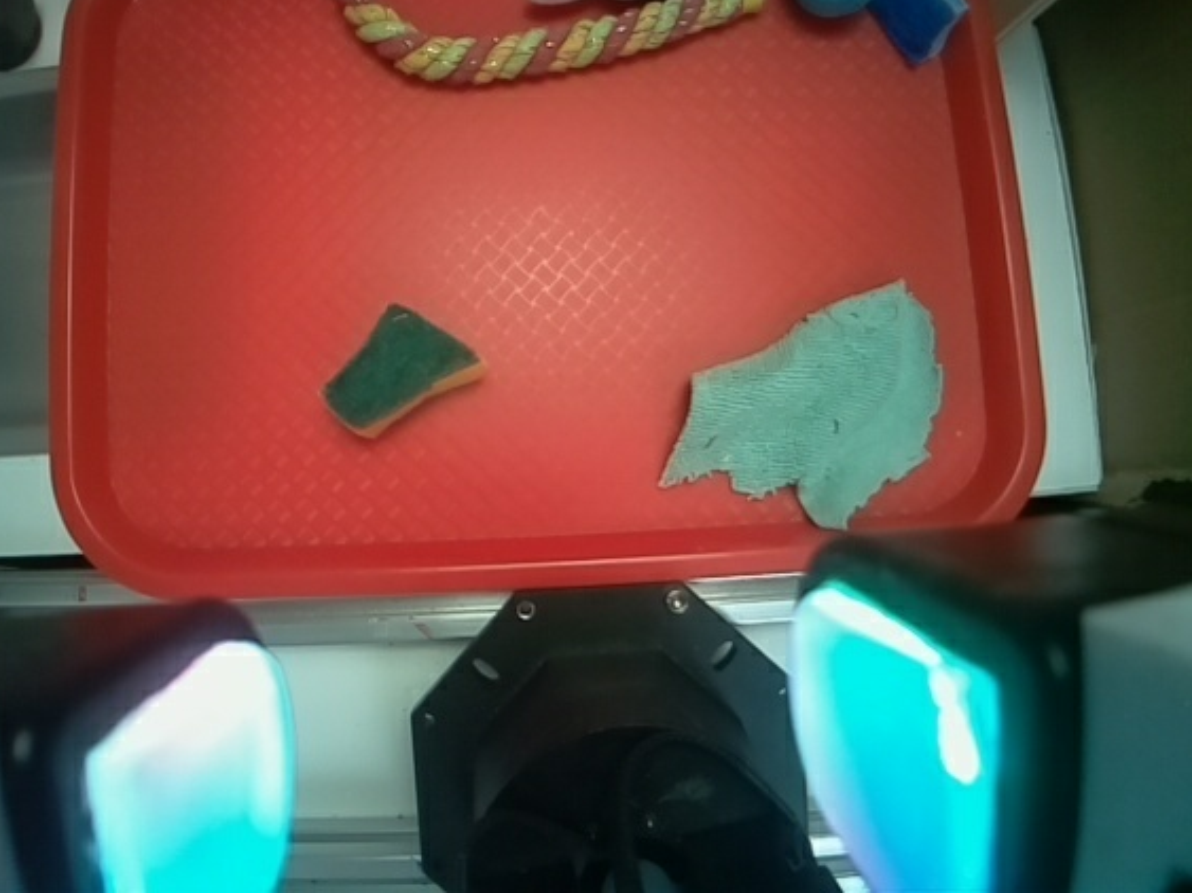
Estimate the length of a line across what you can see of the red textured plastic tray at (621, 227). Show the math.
True span ~ 41.3 cm
Edge pixels: (56, 253), (1019, 224)
Span in the image = sqrt((1019 - 56)**2 + (253 - 224)**2) = 963 px
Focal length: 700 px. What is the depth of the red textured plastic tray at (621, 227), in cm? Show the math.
Depth = focal length * true span / span in the image = 700 * 41.3 / 963 = 30.0 cm
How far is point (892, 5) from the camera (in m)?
0.302
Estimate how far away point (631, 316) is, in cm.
29.8
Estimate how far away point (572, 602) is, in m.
0.271
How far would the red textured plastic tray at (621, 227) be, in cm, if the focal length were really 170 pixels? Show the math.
Depth = focal length * true span / span in the image = 170 * 41.3 / 963 = 7.3 cm
